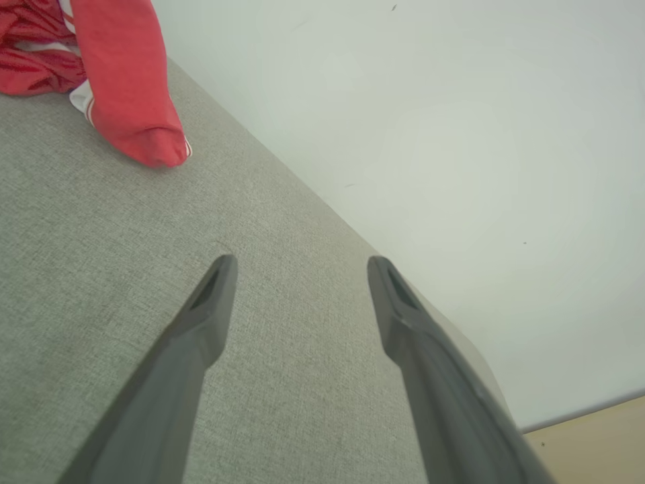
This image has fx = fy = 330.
Query: The garment at (62, 61) — depth?
Result: About 7.5 inches.
Query: From the camera, how far is the spot at pixel (43, 265)?
Result: About 5.7 inches.
Query: Between the garment at (62, 61) and the spot at pixel (561, 351), how far is it?
Result: About 49.4 inches.
Query: From where this photo was taken, how far away is the spot at pixel (561, 351)?
Result: About 38.9 inches.
Query: Tell me the distance between the spot at pixel (486, 267) and the spot at pixel (43, 265).
Result: About 33.8 inches.
